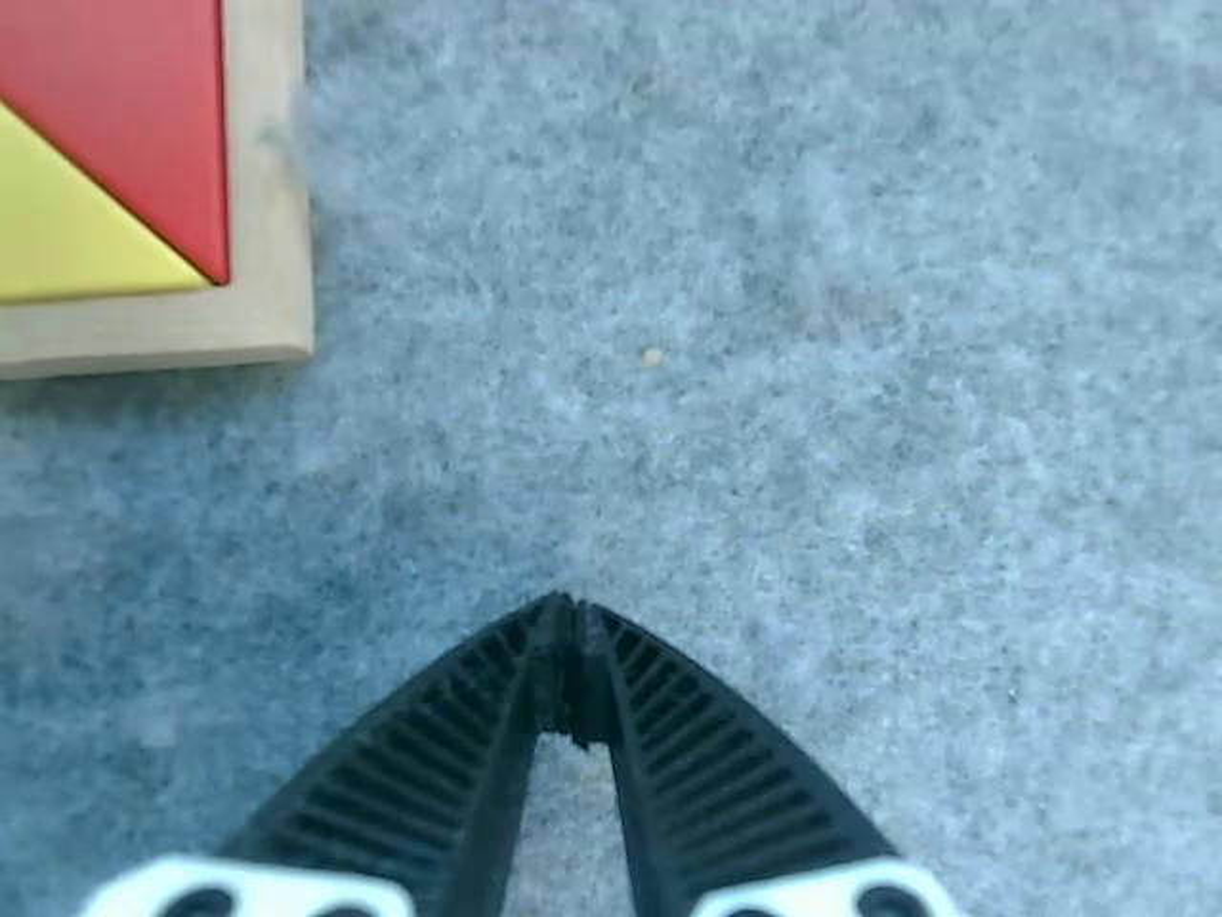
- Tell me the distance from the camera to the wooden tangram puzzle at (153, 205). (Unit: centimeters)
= 12.8
